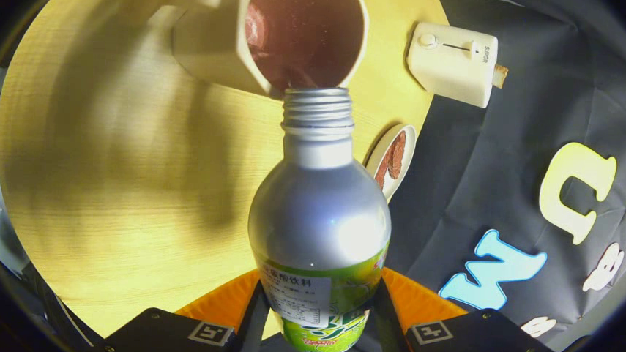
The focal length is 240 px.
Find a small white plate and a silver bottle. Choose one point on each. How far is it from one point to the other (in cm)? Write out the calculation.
Small white plate: at (385, 142), depth ≈ 42.1 cm
Silver bottle: at (320, 215), depth ≈ 8.2 cm
Gap across the image ≈ 14.4 cm
Depth gap = 42.1 - 8.2 = 33.9 cm
Distance = √(gap across the image² + depth gap²) = √(14.4² + 33.9²) = 36.8 cm
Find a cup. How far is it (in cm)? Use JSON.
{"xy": [277, 38], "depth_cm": 15.9}
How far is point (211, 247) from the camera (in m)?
0.25
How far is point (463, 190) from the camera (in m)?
0.66
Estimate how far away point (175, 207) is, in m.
0.19
